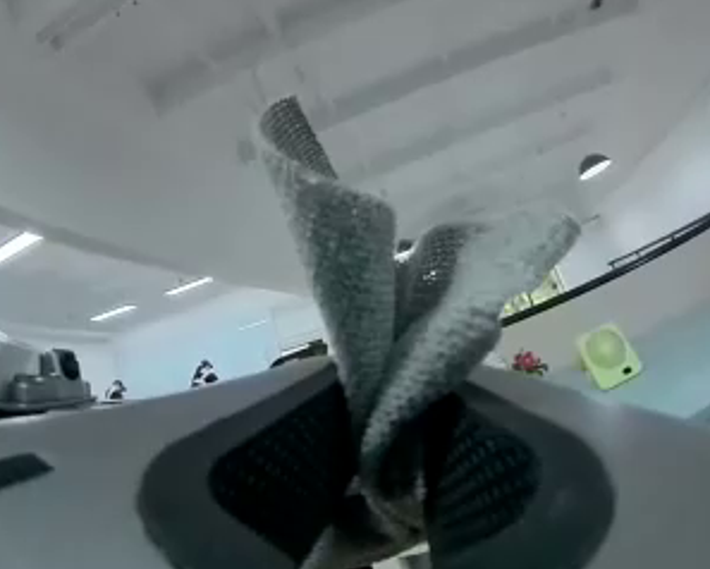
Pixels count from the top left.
**Question:** i need the depth for the point at (x=610, y=357)
Answer in m.
**Answer:** The depth of the point at (x=610, y=357) is 0.86 meters.

**Question:** Find the distance between the point at (x=610, y=357) and the spot at pixel (x=237, y=63). Answer in m.
**Answer:** A string stretched from the point at (x=610, y=357) to the spot at pixel (x=237, y=63) would measure 3.05 meters.

**Question:** Taking 6 meters as the threshold, is the spot at pixel (x=290, y=89) beyond it from the camera? Reply YES or NO.
**Answer:** NO.

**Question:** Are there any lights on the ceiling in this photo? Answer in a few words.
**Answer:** Yes, there are.

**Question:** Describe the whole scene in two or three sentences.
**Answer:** A grey, textured piece of fabric is held upright between two dark, mesh-patterned gripper fingers in the foreground. Behind it is a bright indoor space with a white ceiling, beams and several lights. A yellow-green square object and something red like a flower can be seen on the right, with grey equipment on the left.

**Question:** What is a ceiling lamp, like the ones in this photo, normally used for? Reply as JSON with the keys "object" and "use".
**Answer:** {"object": "ceiling lamp", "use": "lighting a room"}

